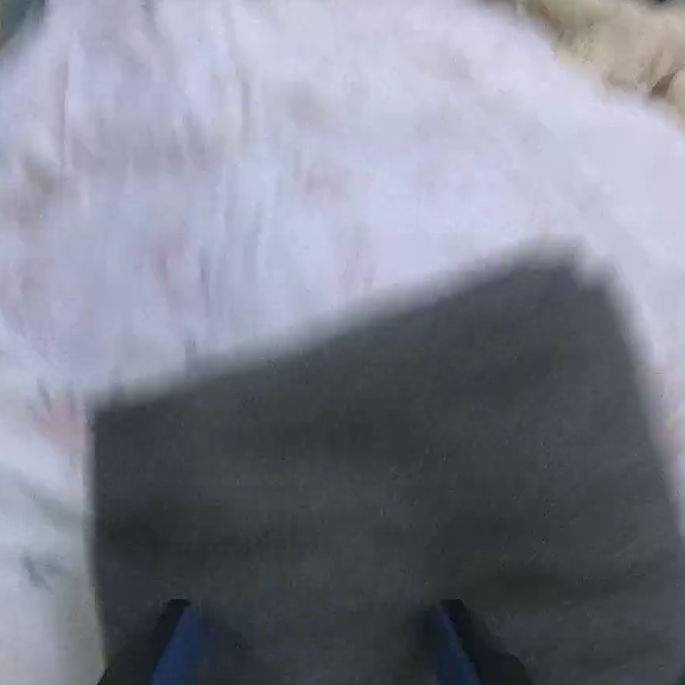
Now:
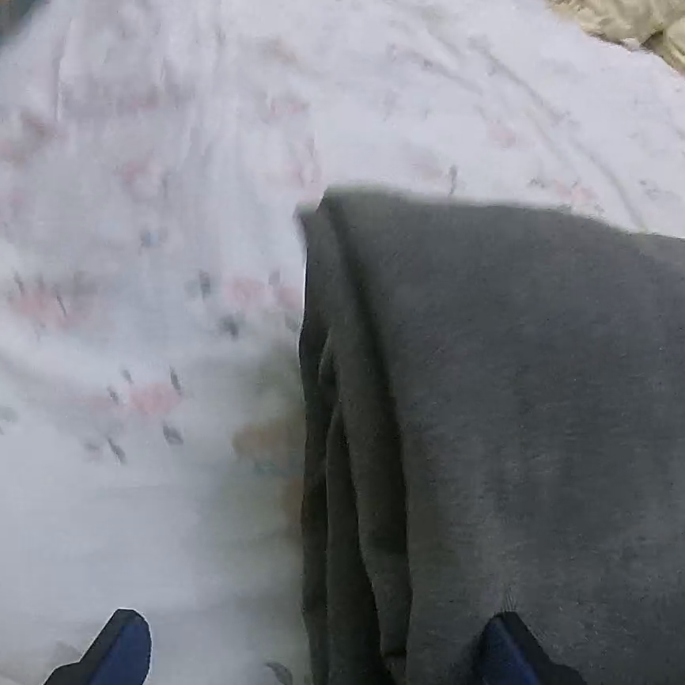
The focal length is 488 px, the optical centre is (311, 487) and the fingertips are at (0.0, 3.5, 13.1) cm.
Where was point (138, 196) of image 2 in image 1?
[175, 285]
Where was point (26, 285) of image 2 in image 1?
[52, 397]
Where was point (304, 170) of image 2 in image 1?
[356, 261]
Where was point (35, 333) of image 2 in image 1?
[70, 463]
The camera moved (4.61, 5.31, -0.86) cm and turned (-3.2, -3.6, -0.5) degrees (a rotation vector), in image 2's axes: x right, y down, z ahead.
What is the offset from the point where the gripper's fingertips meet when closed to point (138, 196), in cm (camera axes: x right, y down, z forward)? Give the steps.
Same point in image 1: (175, 285)
Lens distortion: too large to triangulate
Depth by eye ~ 23.8 cm
Right of the camera ~ -10.2 cm
Down from the camera ~ -17.2 cm
From the fingertips = (right, down, depth) - fingertips = (-10.2, -17.2, 23.8) - (0.0, 3.5, 13.1) = (-10.2, -20.7, 10.7) cm
Is that point where the fingertips would close? no
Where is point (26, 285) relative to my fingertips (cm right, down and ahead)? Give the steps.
Same point in image 1: (52, 397)
Lens distortion: too large to triangulate
Depth by eye ~ 21.4 cm
Right of the camera ~ -15.4 cm
Down from the camera ~ -10.9 cm
From the fingertips = (right, down, depth) - fingertips = (-15.4, -10.9, 21.4) - (0.0, 3.5, 13.1) = (-15.4, -14.4, 8.3) cm
Is that point where the fingertips would close? no
